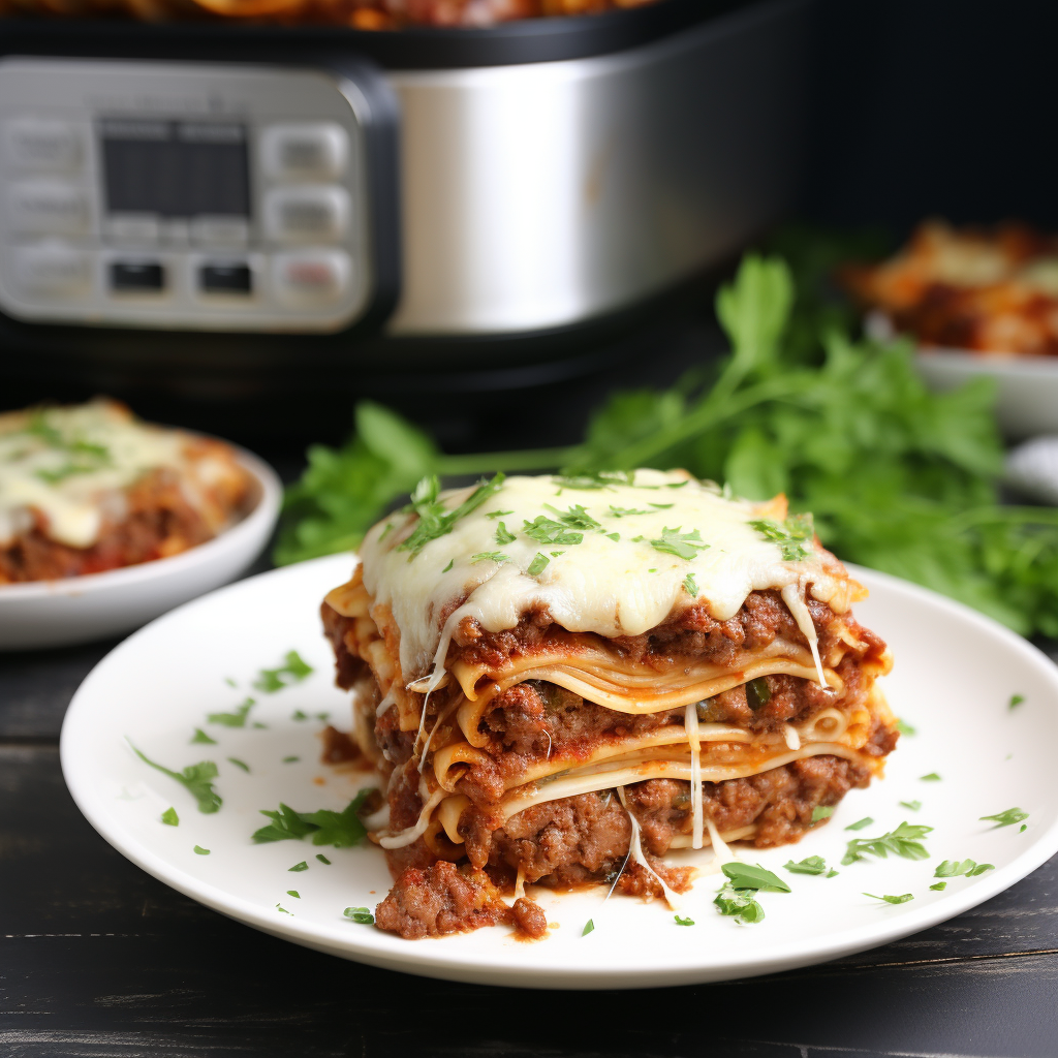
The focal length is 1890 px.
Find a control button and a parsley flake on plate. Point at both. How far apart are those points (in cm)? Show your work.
Control button: at (305, 151), depth ~ 59.8 cm
Parsley flake on plate: at (192, 781), depth ~ 42.5 cm
Difference across the image ~ 17.6 cm
Depth difference = 59.8 - 42.5 = 17.3 cm
Straight-line distance = sqrt(difference across the image**2 + depth difference**2) = sqrt(17.6**2 + 17.3**2) = 24.7 cm
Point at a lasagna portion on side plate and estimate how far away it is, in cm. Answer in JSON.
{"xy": [598, 686], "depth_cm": 40.3}
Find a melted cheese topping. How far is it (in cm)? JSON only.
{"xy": [585, 567], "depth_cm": 39.9}
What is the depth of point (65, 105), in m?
0.600
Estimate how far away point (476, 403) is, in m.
0.646
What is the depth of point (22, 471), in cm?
56.2
